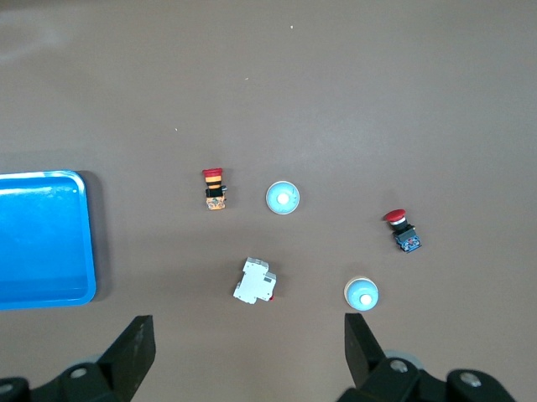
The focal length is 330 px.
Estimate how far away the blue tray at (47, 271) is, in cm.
64.3
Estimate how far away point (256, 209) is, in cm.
63.8
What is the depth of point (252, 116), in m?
0.624
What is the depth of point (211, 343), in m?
0.660
